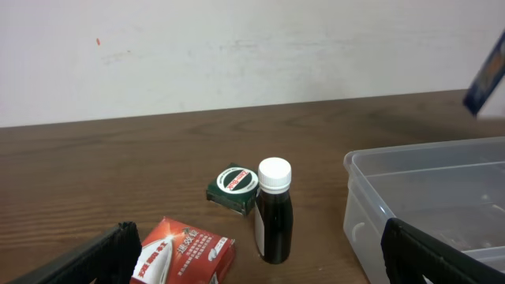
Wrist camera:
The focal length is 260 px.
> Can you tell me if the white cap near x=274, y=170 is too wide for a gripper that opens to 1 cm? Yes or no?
Yes
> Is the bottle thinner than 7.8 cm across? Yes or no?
Yes
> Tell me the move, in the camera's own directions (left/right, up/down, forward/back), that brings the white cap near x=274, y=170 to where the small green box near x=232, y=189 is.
Left by 4.6 cm; down by 3.7 cm; forward by 10.9 cm
